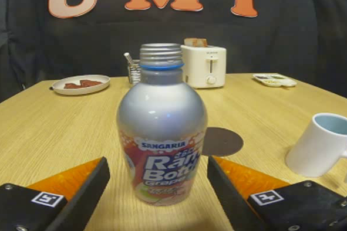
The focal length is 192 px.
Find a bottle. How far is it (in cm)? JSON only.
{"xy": [161, 128], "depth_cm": 11.0}
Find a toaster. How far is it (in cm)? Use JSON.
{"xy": [204, 65], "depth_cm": 51.9}
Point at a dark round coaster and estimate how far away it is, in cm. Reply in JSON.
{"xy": [223, 141], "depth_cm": 24.3}
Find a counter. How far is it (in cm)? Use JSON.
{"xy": [36, 134], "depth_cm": 28.4}
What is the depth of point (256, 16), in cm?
67.1
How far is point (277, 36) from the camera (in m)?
0.693
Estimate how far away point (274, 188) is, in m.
0.081
